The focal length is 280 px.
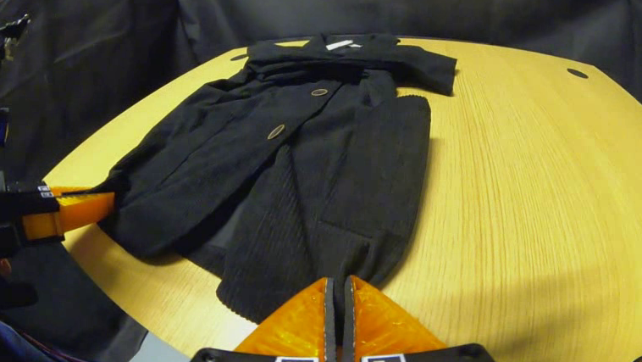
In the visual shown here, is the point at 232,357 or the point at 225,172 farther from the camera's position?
the point at 225,172

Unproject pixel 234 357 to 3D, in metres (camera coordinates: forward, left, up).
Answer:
(0.067, 0.028, -0.062)

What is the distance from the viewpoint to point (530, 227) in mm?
149

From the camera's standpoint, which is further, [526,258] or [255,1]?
[255,1]

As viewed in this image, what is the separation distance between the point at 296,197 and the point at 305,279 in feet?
0.22

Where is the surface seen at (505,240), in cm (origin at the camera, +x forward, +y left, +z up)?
(14.7, -11.8, -4.3)

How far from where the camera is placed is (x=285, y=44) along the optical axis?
2.303 ft

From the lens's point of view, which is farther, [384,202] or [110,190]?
[110,190]

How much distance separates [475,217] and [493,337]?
0.09 m

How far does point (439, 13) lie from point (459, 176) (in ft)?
2.51

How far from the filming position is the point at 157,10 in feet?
2.43

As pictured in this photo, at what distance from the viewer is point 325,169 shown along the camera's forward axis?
0.22 m

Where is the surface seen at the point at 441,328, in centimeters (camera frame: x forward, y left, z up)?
(11.6, -6.2, -8.7)

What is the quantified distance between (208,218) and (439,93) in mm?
311

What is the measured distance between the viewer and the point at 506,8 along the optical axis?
0.54m

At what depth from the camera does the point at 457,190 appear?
0.19 metres

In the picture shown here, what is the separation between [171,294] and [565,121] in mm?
444

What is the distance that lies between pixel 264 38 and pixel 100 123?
0.67 metres

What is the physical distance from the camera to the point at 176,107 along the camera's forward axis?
353mm

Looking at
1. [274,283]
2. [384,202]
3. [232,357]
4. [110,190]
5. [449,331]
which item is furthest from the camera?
[110,190]

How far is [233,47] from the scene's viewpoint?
93.9cm

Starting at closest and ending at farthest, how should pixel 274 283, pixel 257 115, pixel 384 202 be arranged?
pixel 274 283 < pixel 384 202 < pixel 257 115

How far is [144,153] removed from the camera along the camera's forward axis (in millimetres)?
286
